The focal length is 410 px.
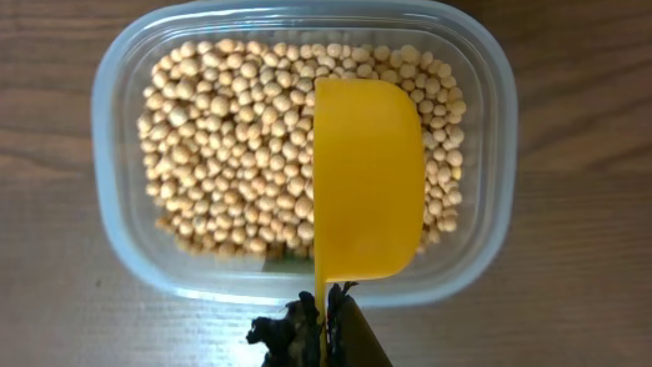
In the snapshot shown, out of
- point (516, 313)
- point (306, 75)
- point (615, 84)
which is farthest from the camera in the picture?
point (516, 313)

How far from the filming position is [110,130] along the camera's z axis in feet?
0.510

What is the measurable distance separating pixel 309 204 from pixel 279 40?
0.069m

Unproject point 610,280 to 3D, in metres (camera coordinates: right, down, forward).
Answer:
(0.160, 0.055, 0.233)

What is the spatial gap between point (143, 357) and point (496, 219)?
0.732 ft

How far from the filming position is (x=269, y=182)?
0.174m

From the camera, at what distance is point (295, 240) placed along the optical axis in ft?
0.580

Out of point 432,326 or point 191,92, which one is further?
point 432,326

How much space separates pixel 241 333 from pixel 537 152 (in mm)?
199

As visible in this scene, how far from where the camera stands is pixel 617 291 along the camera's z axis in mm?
234

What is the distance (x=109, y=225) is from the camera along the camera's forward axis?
0.519ft

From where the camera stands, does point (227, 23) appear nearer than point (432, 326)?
Yes

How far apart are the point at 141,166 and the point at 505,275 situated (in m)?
0.200

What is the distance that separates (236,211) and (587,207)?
19.0 cm

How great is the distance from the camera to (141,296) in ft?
0.791

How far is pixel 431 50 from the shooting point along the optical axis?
0.549 feet

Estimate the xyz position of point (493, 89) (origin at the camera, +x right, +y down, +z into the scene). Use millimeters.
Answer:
(61, -35, 151)

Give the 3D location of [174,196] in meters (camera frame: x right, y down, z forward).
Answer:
(-0.066, 0.006, 0.174)

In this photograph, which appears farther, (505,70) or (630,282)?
(630,282)

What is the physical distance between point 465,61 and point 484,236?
0.221 ft

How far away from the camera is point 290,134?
6.76 inches

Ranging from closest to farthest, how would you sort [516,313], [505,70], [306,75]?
1. [505,70]
2. [306,75]
3. [516,313]

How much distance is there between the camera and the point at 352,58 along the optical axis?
0.173 m
